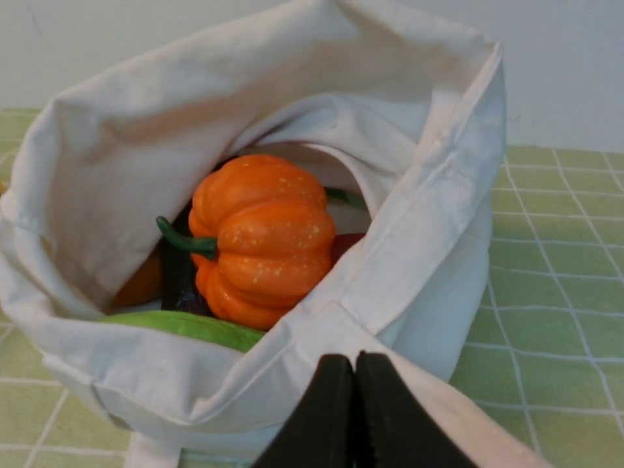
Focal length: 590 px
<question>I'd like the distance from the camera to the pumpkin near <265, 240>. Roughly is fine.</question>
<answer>26 centimeters.</answer>
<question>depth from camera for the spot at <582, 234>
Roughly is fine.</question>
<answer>44 centimeters.</answer>
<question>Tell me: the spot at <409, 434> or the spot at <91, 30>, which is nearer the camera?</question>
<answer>The spot at <409, 434>.</answer>
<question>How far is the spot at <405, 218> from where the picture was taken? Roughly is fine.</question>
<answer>17 centimeters.</answer>
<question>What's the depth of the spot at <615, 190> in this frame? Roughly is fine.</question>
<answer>49 centimeters.</answer>
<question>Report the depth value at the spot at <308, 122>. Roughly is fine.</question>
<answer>29 centimeters.</answer>
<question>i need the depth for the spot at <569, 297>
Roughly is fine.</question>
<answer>38 centimeters.</answer>
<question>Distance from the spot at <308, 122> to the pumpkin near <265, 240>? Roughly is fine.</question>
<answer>7 centimeters.</answer>
